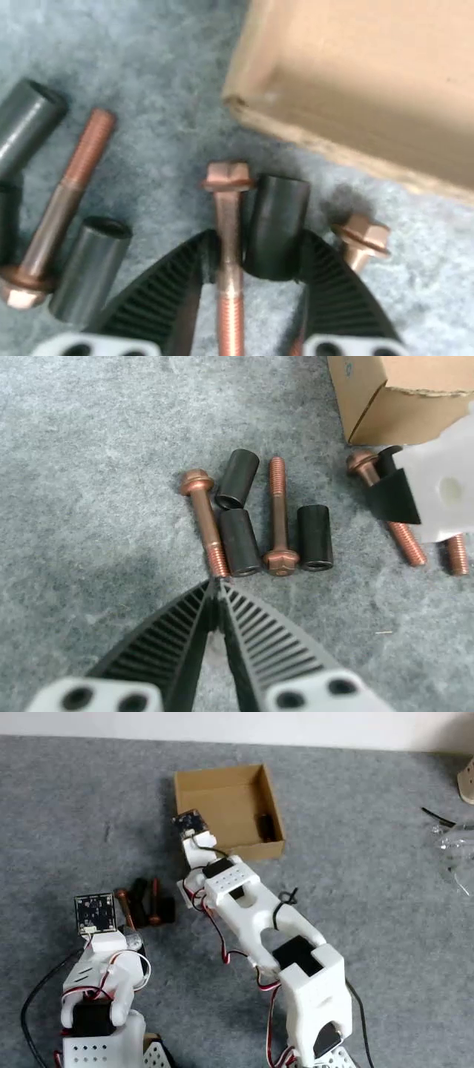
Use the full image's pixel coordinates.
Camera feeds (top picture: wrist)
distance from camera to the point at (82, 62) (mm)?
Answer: Depth: 123 millimetres.
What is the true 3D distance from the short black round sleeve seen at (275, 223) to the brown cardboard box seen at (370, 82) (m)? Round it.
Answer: About 0.06 metres.
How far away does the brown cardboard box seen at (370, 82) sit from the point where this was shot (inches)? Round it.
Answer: Around 5 inches.
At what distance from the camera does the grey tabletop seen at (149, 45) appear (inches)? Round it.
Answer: I'd say 5 inches.
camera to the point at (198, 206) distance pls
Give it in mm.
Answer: Close to 124 millimetres.
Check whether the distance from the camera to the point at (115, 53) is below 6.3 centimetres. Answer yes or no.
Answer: no
